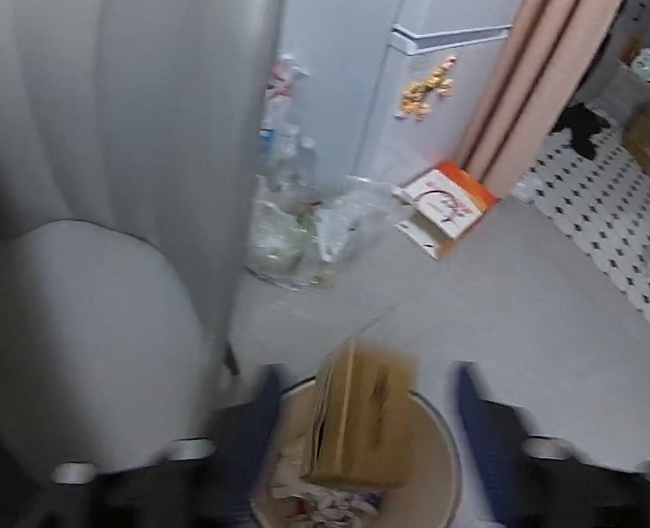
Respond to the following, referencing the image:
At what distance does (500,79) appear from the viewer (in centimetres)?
98.8

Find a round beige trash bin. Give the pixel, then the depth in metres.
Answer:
(436,520), 0.386 metres

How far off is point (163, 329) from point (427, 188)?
2.896 feet

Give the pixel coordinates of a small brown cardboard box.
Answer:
[360,424]

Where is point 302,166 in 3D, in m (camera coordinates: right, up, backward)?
(-0.061, 0.250, -1.026)

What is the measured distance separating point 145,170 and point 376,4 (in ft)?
1.841

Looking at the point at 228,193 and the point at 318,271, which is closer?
the point at 228,193

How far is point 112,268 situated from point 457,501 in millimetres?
503

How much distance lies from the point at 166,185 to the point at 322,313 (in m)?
0.640

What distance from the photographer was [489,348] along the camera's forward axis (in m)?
0.983

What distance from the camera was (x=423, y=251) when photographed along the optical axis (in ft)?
3.724

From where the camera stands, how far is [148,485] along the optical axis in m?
0.069

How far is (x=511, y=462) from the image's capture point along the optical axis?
7.1 centimetres

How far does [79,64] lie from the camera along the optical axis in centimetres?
35.4

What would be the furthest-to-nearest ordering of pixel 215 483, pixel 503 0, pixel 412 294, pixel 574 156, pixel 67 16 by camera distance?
pixel 574 156 → pixel 412 294 → pixel 503 0 → pixel 67 16 → pixel 215 483

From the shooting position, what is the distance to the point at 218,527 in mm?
66

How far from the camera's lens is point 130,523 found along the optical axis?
0.219 ft

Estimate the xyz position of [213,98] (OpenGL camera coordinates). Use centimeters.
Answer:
(-8.5, 12.3, -27.8)

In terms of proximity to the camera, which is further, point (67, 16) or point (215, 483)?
point (67, 16)
